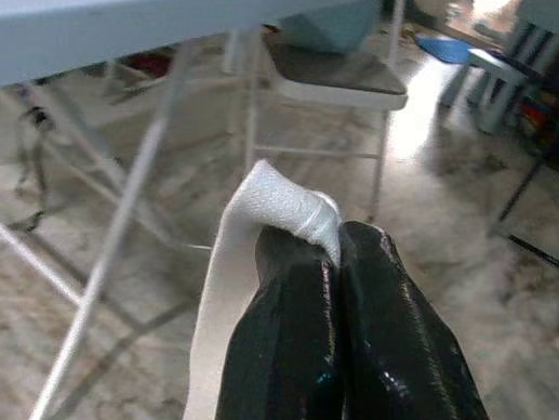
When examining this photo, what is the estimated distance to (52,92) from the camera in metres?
0.543

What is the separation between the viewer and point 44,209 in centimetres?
104.0

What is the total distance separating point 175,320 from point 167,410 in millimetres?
169

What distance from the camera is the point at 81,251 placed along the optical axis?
983 millimetres

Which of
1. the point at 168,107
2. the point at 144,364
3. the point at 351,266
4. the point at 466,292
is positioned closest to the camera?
the point at 351,266

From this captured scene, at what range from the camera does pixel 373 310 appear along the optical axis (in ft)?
0.206

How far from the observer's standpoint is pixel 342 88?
0.978 meters

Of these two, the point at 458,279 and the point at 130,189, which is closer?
the point at 130,189

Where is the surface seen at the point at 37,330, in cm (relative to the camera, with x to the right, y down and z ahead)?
(-45.5, 22.7, 84.1)

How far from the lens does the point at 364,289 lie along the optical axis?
0.066 meters

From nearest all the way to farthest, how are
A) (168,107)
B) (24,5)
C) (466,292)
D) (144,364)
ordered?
(24,5) < (168,107) < (144,364) < (466,292)

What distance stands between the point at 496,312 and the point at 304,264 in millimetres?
1193

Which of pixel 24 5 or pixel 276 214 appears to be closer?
pixel 276 214

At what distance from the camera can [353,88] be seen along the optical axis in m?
0.990

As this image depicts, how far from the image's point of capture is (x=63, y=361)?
705 mm

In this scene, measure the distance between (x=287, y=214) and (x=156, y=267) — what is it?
2.994 ft

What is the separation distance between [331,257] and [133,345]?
833 mm

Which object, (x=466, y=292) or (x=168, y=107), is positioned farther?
(x=466, y=292)

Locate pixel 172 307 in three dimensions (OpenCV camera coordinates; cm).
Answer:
(-21.3, 19.6, 88.6)

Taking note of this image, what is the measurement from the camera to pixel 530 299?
1.160m

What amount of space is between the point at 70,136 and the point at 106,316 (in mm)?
397

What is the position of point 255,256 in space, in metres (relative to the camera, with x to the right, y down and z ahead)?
(-0.005, 0.009, 0.089)

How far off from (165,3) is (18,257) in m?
0.816
